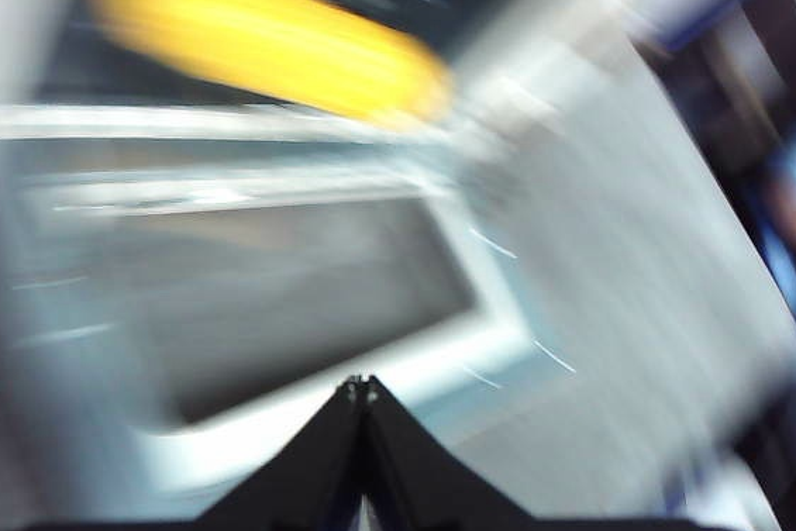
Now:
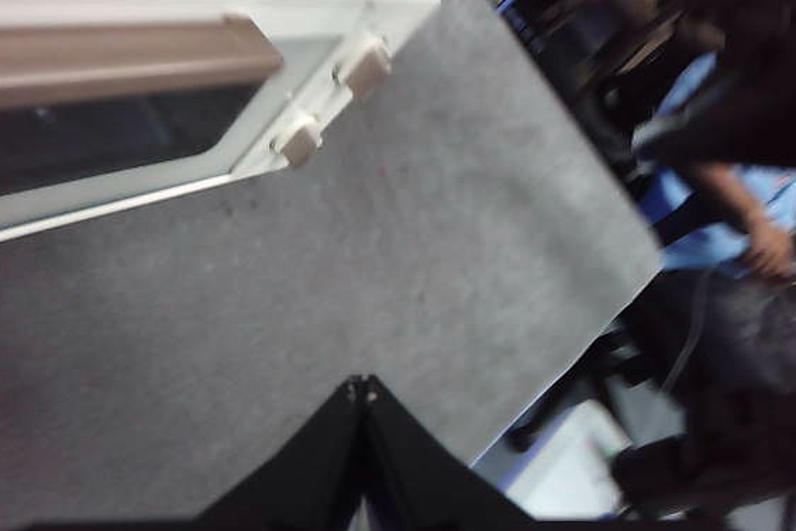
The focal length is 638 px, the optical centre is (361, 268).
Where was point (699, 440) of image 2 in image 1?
out of view
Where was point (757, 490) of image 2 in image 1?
out of view
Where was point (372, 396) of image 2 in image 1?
on the gripper
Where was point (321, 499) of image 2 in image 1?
on the gripper
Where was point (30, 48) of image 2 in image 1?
out of view
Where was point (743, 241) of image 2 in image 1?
out of view
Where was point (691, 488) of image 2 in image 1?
out of view
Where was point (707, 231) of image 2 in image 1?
out of view
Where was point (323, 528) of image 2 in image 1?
on the gripper
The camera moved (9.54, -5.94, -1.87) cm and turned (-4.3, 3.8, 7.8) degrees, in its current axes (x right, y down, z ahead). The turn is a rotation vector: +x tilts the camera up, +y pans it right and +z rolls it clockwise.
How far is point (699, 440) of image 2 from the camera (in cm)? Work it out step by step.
Match in image 1: out of view, so can't triangulate
Estimated depth ≈ 52.5 cm
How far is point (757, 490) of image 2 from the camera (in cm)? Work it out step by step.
Match in image 1: out of view, so can't triangulate
Estimated depth ≈ 49.4 cm
